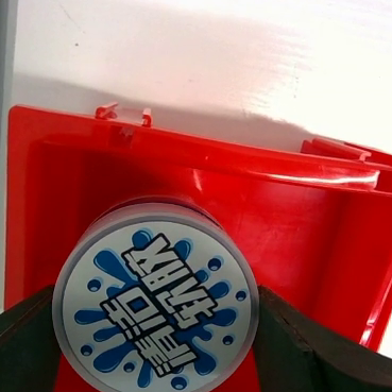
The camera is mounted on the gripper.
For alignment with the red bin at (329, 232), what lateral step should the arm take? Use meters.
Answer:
right 0.091
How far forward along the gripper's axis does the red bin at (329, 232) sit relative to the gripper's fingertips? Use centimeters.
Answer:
6.6
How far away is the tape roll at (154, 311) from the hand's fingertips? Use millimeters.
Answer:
22
